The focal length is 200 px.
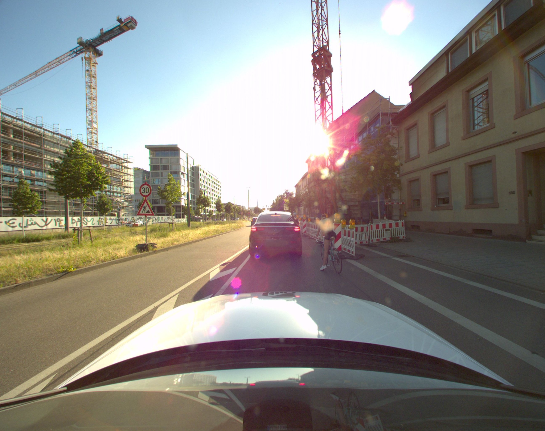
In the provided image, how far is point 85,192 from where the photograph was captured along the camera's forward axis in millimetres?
11025

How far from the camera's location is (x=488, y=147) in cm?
938

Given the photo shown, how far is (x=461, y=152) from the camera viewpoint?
10730 millimetres

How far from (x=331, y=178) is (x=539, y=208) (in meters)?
9.61

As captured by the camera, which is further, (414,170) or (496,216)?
(414,170)

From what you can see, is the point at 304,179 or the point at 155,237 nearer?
the point at 155,237

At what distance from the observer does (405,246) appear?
9317 mm

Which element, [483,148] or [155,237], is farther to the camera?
[155,237]

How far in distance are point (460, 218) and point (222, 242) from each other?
13154 mm

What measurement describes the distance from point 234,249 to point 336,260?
520cm

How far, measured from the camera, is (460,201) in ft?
35.7

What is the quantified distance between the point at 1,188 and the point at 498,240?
2360 inches

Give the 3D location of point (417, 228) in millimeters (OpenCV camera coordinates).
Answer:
(9896, 944, 14264)

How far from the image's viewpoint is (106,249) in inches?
354

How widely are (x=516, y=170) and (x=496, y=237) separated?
2876 mm

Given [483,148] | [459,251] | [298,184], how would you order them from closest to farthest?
[459,251] → [483,148] → [298,184]

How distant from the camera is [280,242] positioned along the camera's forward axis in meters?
7.14

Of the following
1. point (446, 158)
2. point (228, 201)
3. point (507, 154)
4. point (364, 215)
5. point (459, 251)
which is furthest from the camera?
point (228, 201)

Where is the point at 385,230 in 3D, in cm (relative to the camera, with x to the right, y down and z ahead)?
(641, 92, 1197)

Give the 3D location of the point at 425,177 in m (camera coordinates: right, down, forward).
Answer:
(9.67, -2.34, 13.26)

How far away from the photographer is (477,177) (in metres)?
10.1

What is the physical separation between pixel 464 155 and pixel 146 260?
50.8 feet

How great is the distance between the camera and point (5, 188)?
116 feet
